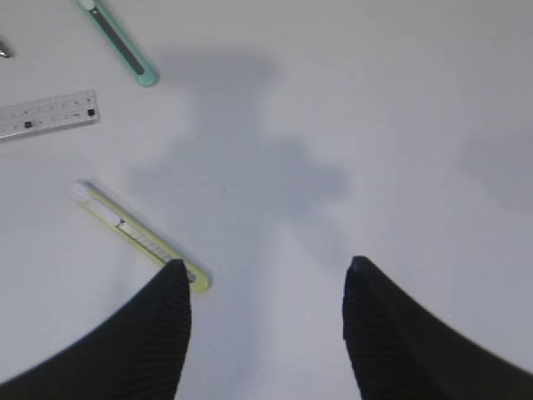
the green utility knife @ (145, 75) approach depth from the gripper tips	23.7 centimeters
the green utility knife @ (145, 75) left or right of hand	left
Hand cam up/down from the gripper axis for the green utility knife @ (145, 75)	up
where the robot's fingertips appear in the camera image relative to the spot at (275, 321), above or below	above
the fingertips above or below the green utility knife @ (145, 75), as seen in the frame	below
